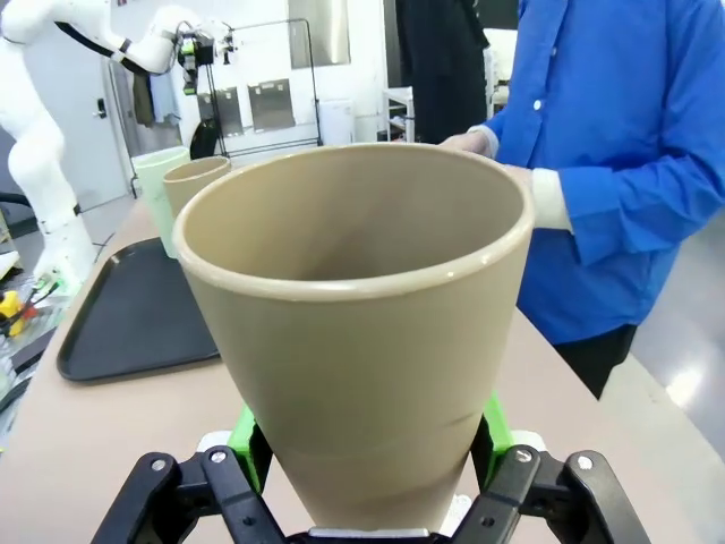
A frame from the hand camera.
[INFO] 3D dist point 620,507 to point 269,98: 4.3 metres.
[INFO] measured distance point 91,176 to point 676,111: 4.6 metres.
[INFO] distance between point 623,129 and point 709,374: 1.6 metres.
[INFO] point 709,374 distance to camera: 1.3 metres.
